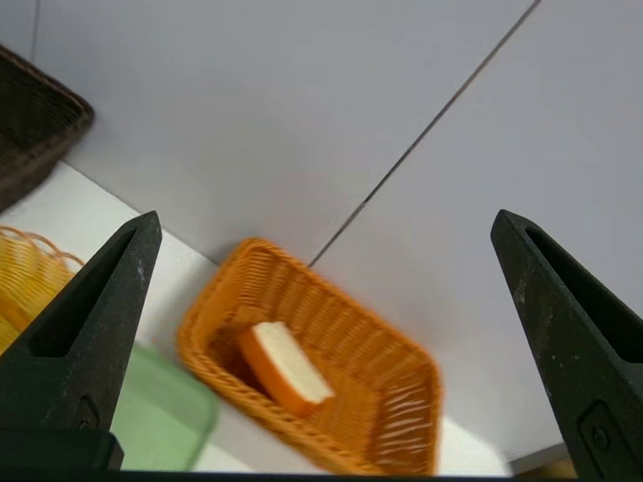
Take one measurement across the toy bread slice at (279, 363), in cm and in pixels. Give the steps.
Real span ≈ 9.7 cm
Opposite edges: (252, 326), (314, 410)
Apparent span = √((314 - 252)² + (410 - 326)²) = 104 px
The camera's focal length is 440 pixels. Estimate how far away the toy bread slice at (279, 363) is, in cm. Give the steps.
Depth = focal length · real span / apparent span = 440 · 9.7 / 104 = 41.0 cm
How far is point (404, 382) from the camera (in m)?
0.54
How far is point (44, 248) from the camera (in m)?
0.45
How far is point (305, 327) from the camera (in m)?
0.56
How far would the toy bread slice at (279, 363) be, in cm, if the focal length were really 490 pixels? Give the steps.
Depth = focal length · real span / apparent span = 490 · 9.7 / 104 = 45.7 cm
